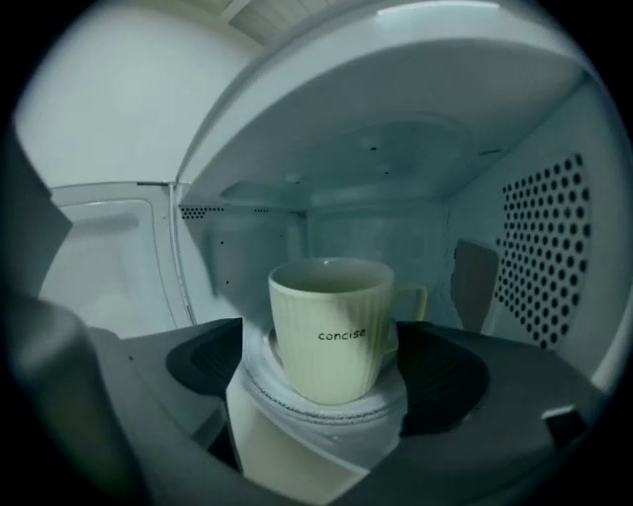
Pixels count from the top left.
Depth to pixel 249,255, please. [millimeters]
Maybe 239 millimeters.

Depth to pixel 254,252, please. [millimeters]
Maybe 247 millimeters.

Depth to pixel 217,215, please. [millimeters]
Maybe 185 millimeters.

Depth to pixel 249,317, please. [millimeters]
Maybe 224 millimeters.

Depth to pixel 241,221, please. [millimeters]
Maybe 222 millimeters.

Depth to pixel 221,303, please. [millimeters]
Maybe 189 millimeters.

